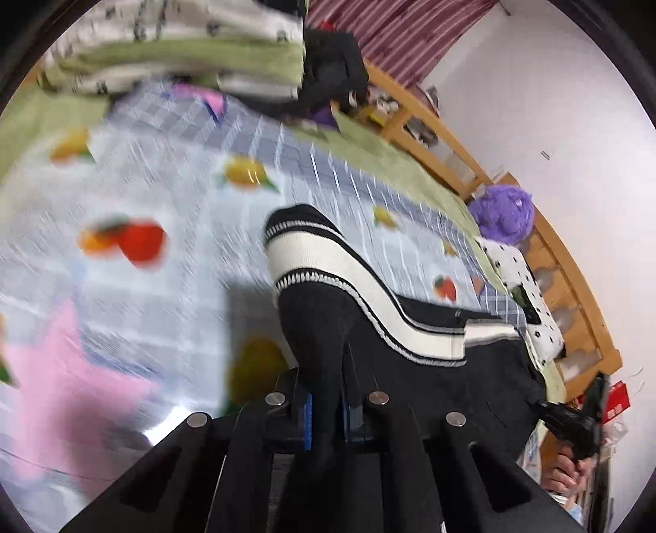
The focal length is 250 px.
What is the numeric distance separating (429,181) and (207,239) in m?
1.040

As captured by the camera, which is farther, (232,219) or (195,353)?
(232,219)

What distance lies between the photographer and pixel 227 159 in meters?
0.275

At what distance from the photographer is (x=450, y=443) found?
0.182 ft

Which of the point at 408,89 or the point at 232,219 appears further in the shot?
the point at 408,89

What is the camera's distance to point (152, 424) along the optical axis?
4.29 inches

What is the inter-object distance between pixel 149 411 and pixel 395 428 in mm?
142

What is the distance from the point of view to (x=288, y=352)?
198mm

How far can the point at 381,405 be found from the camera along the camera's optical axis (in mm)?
73

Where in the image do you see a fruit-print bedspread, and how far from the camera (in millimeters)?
[172, 196], 210 millimeters

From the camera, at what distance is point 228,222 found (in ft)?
0.774

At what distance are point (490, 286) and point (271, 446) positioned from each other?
68.6cm

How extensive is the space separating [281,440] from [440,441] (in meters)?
0.049

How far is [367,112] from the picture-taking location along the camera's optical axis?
4.595 ft

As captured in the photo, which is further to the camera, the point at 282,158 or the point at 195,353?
the point at 282,158

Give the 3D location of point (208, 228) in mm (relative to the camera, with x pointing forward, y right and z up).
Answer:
(219, -109, 54)

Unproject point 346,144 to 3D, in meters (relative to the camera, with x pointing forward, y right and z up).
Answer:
(0.617, 0.064, 0.388)

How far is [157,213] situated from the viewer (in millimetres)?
191
